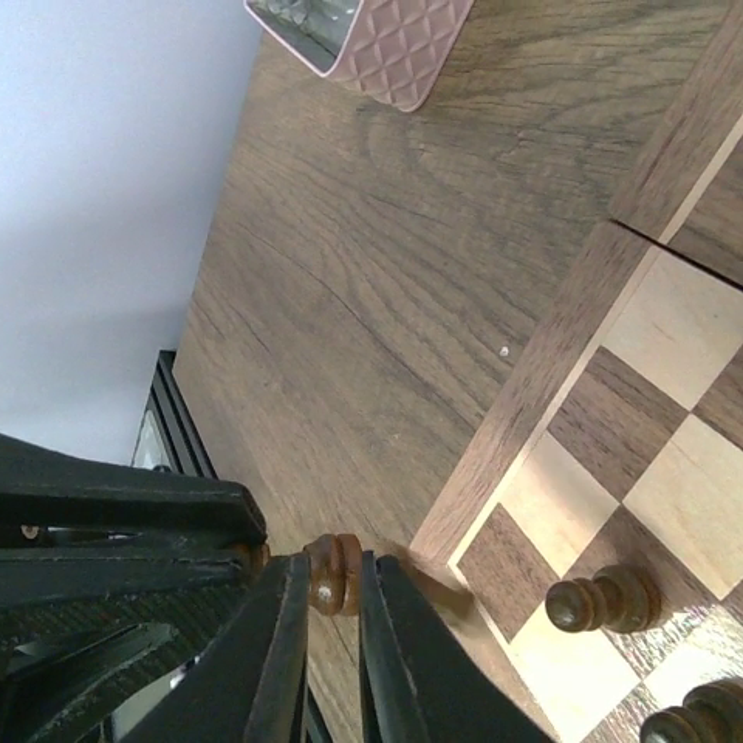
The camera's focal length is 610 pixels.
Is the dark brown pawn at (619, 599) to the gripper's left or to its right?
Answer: Relative to the end effector, the dark brown pawn at (619, 599) falls on the right.
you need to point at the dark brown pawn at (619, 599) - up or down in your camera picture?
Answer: To line up on the dark brown pawn at (619, 599), the camera view shows the gripper should go down.
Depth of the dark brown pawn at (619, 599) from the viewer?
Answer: From the viewpoint of this photo, the dark brown pawn at (619, 599) is 14.1cm away.
